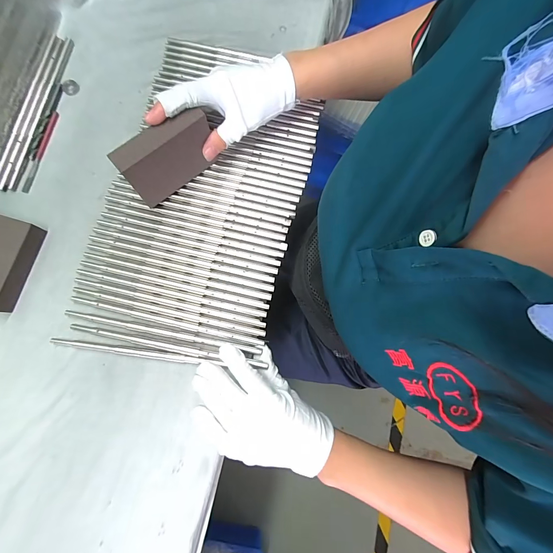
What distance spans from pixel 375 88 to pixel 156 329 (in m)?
0.358

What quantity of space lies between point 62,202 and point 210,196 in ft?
0.571

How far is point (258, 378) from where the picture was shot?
28.8 cm

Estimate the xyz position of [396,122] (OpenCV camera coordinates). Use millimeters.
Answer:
(86, -111, 212)

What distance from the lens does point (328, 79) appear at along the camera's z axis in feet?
1.026

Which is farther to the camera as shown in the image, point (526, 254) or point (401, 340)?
point (401, 340)

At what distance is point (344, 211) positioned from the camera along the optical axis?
24.1cm

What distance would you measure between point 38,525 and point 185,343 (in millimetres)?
210

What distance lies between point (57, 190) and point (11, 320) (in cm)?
15.3

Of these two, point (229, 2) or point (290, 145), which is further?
point (229, 2)

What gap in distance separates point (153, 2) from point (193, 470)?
57.3 cm

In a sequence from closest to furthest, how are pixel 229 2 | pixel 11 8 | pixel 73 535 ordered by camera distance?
pixel 73 535, pixel 11 8, pixel 229 2

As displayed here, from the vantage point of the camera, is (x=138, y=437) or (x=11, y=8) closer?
(x=138, y=437)

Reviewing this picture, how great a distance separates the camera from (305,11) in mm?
391

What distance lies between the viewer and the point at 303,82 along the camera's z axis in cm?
30.7

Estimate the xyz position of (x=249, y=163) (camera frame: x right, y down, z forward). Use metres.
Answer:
(-0.033, -0.135, 0.355)

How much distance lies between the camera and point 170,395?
0.308 metres

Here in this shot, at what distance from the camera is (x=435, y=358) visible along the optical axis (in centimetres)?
19.2

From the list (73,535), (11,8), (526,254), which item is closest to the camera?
(526,254)

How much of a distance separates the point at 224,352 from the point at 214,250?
112 millimetres

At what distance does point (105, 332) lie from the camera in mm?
316

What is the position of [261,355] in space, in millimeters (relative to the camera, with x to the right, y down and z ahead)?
(-16, 83, 314)

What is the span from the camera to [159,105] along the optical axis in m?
0.273
